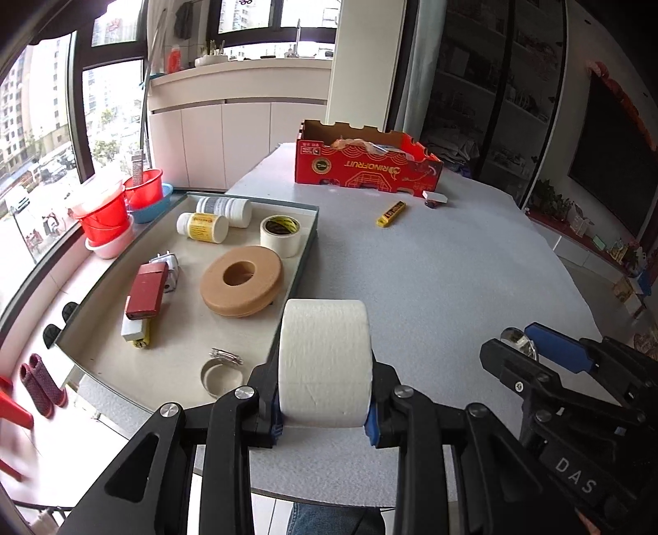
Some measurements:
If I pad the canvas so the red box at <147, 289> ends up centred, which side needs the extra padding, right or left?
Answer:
left
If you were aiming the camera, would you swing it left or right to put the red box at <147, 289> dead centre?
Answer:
left
